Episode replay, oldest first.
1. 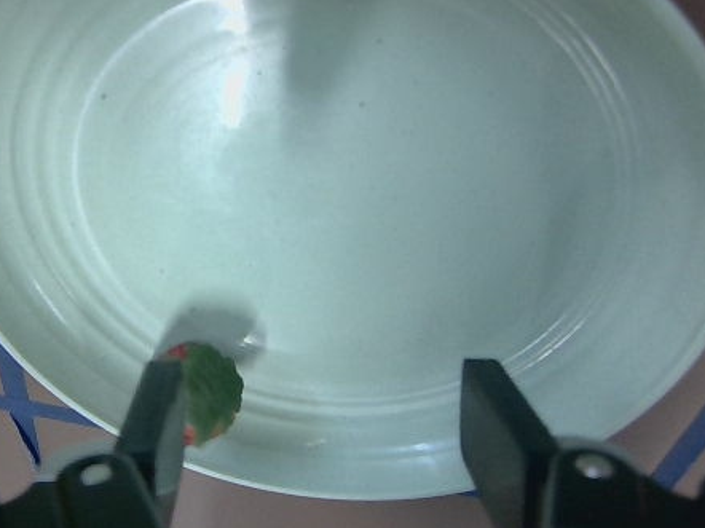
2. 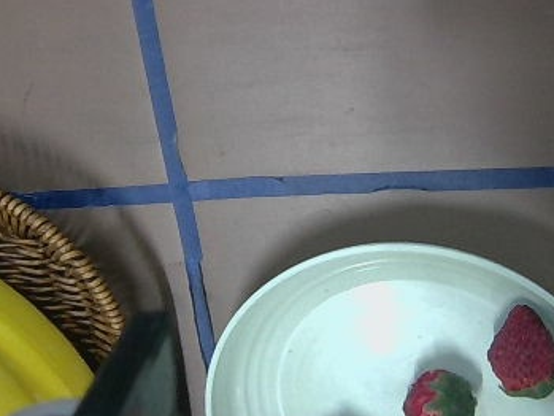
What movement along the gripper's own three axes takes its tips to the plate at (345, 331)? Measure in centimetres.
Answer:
1.4 cm to the left, 8.8 cm down and 18.1 cm forward
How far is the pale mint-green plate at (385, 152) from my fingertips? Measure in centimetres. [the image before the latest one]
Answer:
roughly 6.2 cm
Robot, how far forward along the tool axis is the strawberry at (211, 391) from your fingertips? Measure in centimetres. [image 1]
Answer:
roughly 5.8 cm
